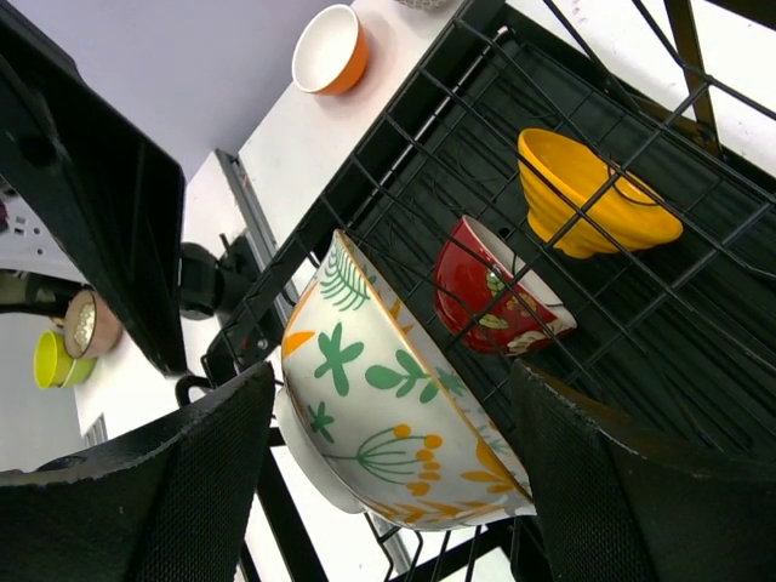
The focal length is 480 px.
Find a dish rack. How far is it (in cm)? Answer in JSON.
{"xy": [672, 346], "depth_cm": 35.0}
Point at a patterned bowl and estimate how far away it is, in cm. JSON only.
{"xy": [386, 409], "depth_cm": 12.3}
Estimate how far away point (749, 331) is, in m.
0.323
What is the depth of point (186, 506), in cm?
8.0
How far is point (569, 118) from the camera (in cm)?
42.7
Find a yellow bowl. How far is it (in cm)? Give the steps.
Position in the image: (52, 360)
Opposite edges: (53, 332), (53, 386)
Apparent size = 386 − 332 = 54 px
Physical size ≈ 10.2 cm
Distance = focal length × physical size ÷ apparent size = 480 × 10.2 ÷ 54 = 90.7 cm
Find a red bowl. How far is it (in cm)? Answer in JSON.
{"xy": [469, 281], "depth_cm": 32.1}
